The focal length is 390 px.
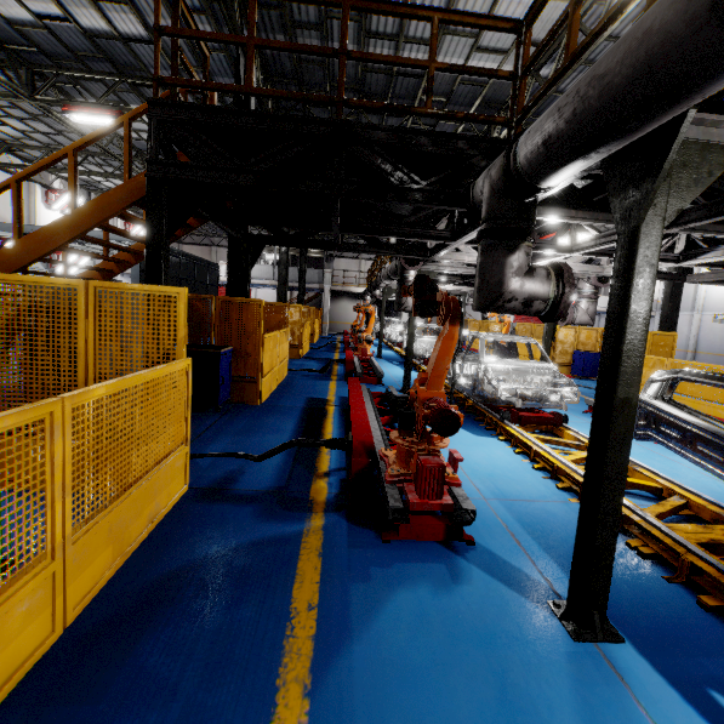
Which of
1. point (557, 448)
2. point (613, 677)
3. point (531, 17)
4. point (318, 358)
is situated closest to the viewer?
point (613, 677)

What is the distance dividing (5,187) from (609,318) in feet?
25.4

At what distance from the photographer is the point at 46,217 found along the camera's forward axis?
77.1ft

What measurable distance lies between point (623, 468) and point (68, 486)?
3.59 m

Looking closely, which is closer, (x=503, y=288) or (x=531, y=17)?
(x=503, y=288)

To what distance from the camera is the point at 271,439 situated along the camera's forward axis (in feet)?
20.7

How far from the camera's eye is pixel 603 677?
2.42m

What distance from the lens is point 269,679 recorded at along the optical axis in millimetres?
2282

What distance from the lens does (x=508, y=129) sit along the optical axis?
14.5 feet

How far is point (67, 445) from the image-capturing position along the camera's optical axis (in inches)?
95.0

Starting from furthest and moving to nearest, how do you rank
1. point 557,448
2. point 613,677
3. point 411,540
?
1. point 557,448
2. point 411,540
3. point 613,677

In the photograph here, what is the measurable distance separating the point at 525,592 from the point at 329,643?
1.63m

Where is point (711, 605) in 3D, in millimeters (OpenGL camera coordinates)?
(2739, -1909, -3016)

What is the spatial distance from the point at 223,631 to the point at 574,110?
391cm

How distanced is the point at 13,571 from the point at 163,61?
1410 cm

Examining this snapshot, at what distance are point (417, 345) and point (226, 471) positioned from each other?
11283 millimetres

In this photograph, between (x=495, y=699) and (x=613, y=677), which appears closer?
(x=495, y=699)

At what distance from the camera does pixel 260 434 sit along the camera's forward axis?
6.49 meters

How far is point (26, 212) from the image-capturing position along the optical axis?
21995mm

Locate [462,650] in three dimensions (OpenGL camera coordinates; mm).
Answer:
(658, -1879, -2552)

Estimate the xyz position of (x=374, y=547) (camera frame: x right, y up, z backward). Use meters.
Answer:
(0.11, -1.70, -3.60)

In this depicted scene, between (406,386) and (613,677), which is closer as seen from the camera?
(613,677)

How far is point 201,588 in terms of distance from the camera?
2.96 m
